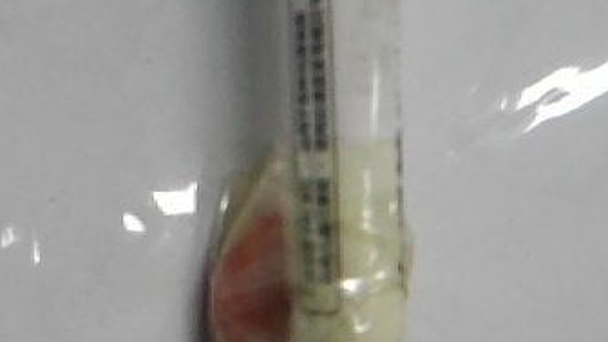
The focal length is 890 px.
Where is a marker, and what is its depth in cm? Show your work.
Pixel: (350, 288)
Edge pixels: (294, 302), (405, 300)
Span in the image = √((405 − 294)² + (302 − 300)²) = 111 px
Real span ≈ 1.5 cm
Distance from the camera = focal length × real span / span in the image = 890 × 1.5 / 111 = 12.0 cm
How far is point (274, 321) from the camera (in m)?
0.121
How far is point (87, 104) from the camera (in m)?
0.119
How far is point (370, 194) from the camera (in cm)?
11.4
